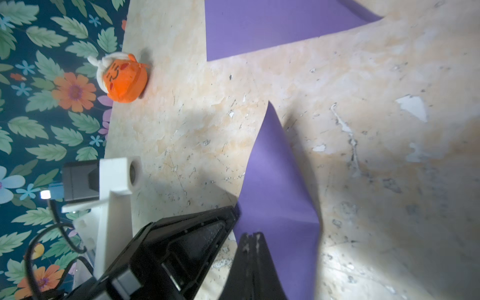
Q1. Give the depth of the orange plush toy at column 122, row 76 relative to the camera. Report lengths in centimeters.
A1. approximately 32.0 cm

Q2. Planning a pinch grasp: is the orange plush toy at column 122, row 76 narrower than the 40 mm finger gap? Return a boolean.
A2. false

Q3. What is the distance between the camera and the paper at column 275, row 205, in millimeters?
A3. approximately 155 mm

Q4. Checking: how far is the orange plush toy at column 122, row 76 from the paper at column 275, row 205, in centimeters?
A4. approximately 35.9 cm

